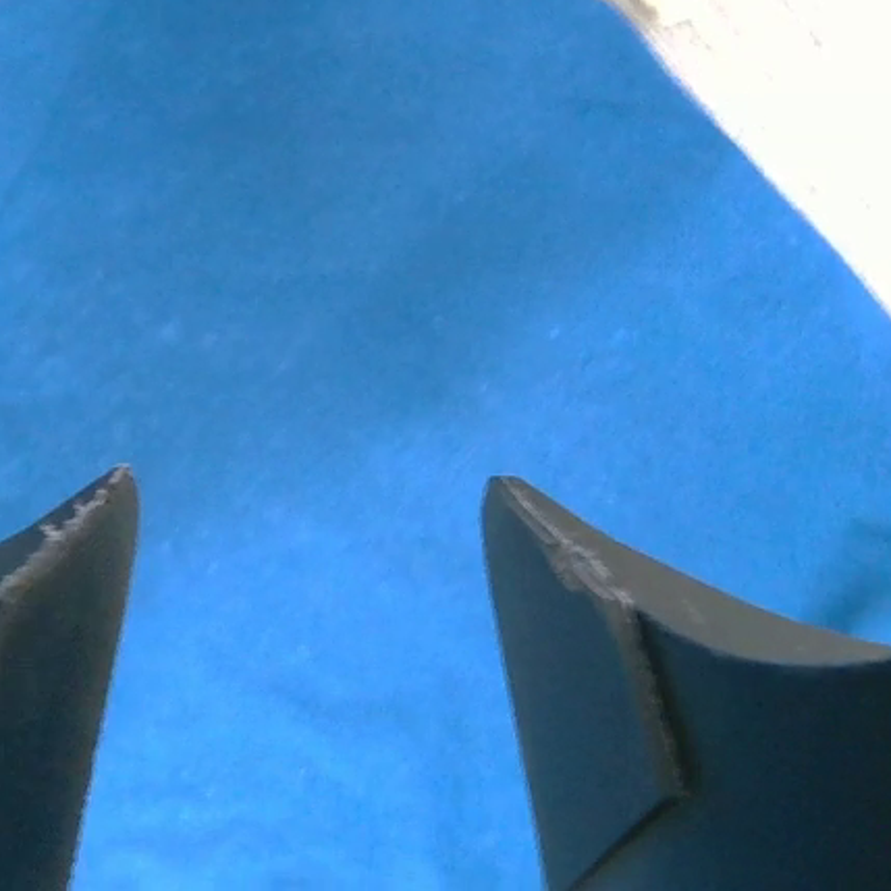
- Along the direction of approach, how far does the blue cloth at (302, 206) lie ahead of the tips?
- ~10.6 centimetres
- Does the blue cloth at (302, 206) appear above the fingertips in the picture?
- yes
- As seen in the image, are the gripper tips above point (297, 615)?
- yes
